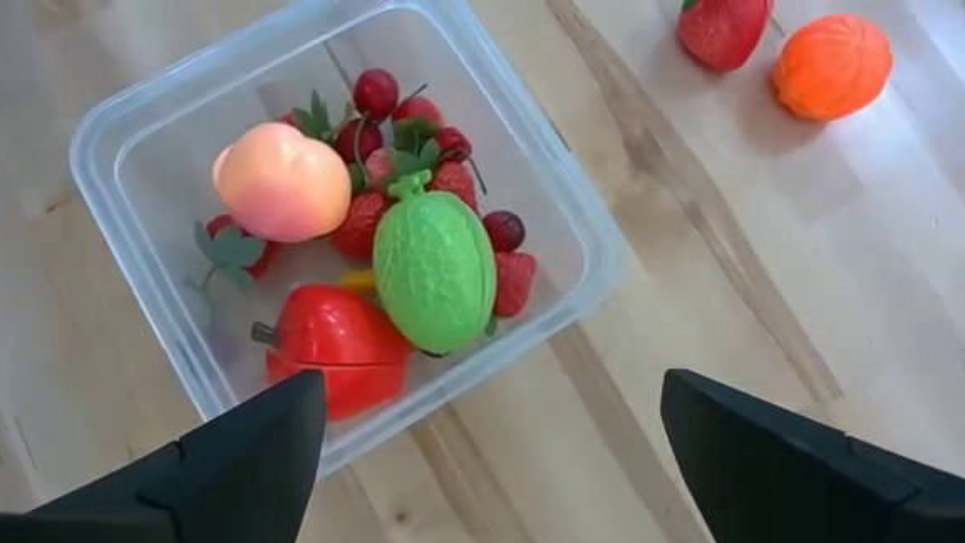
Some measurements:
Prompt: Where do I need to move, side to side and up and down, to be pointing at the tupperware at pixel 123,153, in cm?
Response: left by 14.9; up by 3.4

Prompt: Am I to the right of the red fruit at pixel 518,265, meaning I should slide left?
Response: Nope.

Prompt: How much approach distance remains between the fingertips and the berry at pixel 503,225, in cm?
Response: 15.9

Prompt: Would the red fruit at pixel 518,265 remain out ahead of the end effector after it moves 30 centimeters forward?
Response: Nope.

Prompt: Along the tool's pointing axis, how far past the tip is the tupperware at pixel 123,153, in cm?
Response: 13.5

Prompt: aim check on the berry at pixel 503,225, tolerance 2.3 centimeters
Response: Yep.

